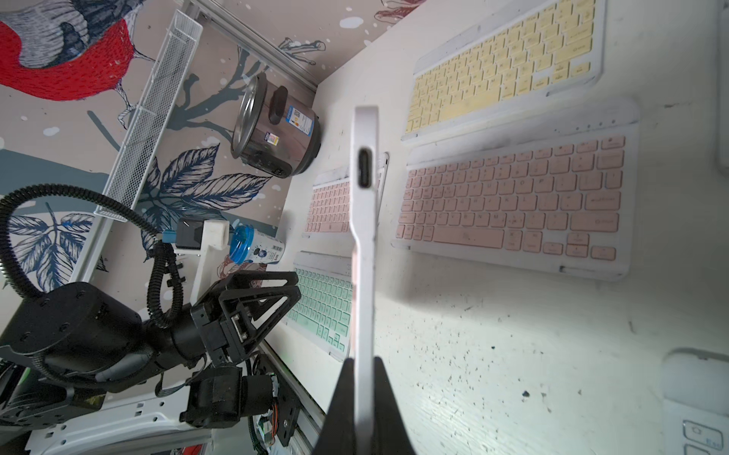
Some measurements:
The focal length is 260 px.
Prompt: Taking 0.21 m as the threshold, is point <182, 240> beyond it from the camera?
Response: Yes.

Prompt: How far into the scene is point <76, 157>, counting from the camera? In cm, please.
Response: Point <76, 157> sits about 54.9 cm away.

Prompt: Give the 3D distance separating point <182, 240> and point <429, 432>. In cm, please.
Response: roughly 32.7 cm

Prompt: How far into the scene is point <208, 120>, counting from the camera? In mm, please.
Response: The depth is 694 mm.

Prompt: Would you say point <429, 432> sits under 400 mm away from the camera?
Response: Yes.

